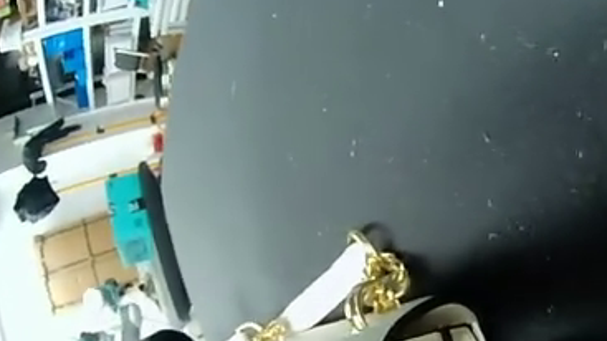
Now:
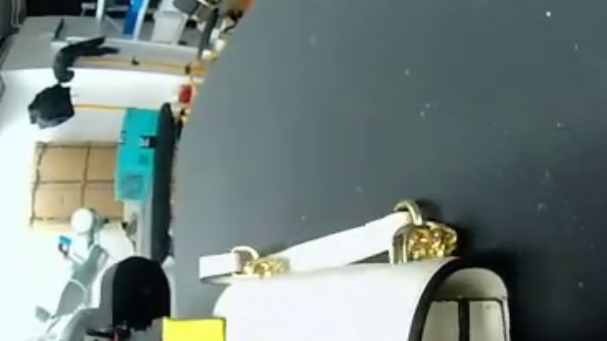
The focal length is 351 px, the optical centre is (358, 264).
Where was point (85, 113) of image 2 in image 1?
[69, 195]
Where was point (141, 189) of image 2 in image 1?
[146, 250]
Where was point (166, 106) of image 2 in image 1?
[142, 165]
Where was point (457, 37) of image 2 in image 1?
[360, 52]
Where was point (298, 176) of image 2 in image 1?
[270, 222]
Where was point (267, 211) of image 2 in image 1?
[256, 258]
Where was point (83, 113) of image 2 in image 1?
[67, 195]
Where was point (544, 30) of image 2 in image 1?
[441, 18]
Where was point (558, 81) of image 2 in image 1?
[470, 75]
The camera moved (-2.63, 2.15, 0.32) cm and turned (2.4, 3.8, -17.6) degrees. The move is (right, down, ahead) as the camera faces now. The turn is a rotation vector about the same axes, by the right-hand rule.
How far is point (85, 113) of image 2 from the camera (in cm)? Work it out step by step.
Match in image 1: (69, 195)
Lens distortion: too large to triangulate
Depth ≈ 213.3 cm
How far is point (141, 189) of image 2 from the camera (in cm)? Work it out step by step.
Match in image 1: (146, 250)
Lens distortion: too large to triangulate
Depth ≈ 128.1 cm
